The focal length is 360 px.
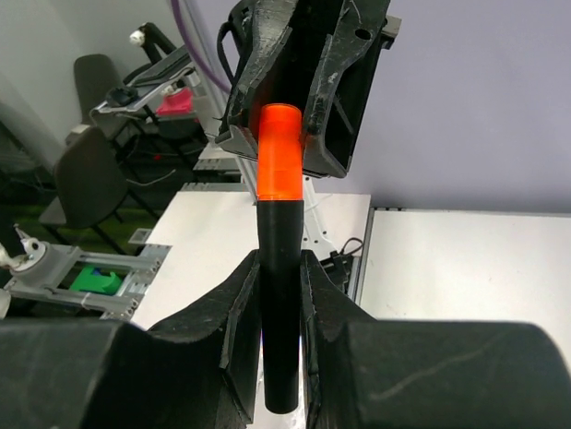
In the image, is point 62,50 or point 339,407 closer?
point 339,407

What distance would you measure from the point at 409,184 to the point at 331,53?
0.769m

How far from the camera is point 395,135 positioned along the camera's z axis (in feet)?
2.553

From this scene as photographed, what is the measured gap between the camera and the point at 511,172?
30.09 inches

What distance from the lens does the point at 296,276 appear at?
4.93 inches

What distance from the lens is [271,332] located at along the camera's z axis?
0.126m

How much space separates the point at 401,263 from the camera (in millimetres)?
777

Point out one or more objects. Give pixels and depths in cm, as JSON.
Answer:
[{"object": "black barrel", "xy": [280, 305], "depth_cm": 12.4}, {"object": "orange cap", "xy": [279, 153], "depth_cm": 12.3}]

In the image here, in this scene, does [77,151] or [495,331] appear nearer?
[495,331]

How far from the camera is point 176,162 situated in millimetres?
2734

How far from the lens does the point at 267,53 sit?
0.485ft

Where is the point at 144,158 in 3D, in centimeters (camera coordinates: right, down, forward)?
(-112.4, -44.9, 290.7)

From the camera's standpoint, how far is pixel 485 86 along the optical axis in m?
0.648

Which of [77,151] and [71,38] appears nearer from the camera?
[77,151]

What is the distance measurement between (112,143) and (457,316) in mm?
2697

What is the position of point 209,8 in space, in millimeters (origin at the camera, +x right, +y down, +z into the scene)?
(-141, -385, 672)

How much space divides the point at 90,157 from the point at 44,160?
136.7 centimetres

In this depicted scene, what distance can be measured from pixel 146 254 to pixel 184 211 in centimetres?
16.2
